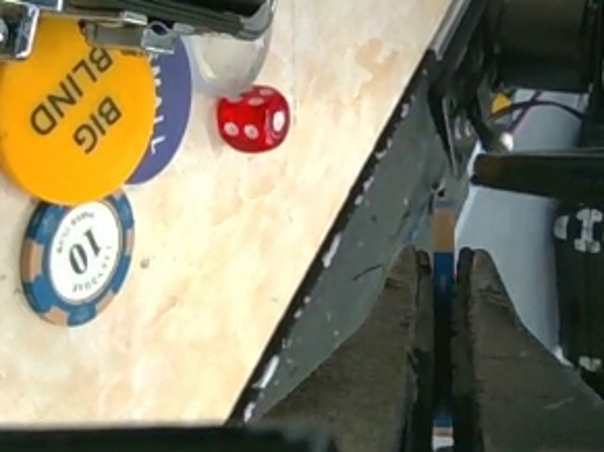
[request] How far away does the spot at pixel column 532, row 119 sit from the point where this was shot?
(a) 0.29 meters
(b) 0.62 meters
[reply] b
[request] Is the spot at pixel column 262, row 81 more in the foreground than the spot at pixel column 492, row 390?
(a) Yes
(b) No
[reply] b
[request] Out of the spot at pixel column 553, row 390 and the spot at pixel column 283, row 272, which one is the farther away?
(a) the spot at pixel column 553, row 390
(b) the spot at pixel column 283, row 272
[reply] b
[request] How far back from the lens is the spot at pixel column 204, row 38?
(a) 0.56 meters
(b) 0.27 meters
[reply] b
